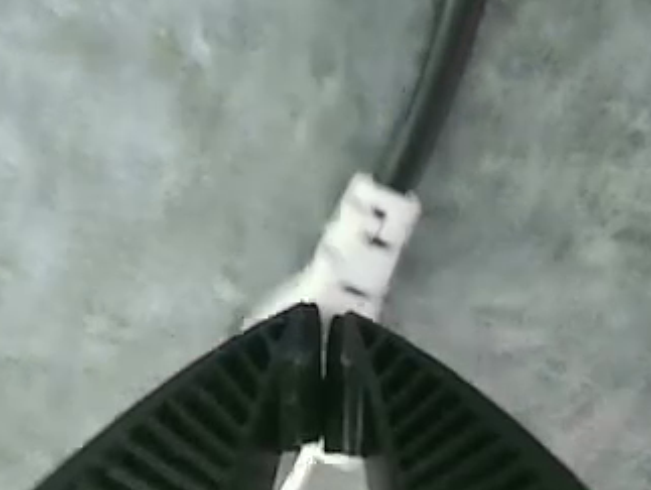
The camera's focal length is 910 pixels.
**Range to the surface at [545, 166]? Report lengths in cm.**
12.1 centimetres

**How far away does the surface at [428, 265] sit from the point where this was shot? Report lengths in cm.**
13.0 centimetres

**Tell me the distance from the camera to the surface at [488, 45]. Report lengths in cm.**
11.6 centimetres

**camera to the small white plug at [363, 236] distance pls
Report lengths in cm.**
12.7 centimetres

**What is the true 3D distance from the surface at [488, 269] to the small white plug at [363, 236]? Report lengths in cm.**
1.9 centimetres

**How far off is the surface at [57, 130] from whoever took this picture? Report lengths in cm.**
12.6 centimetres

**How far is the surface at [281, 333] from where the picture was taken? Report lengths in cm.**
11.9 centimetres

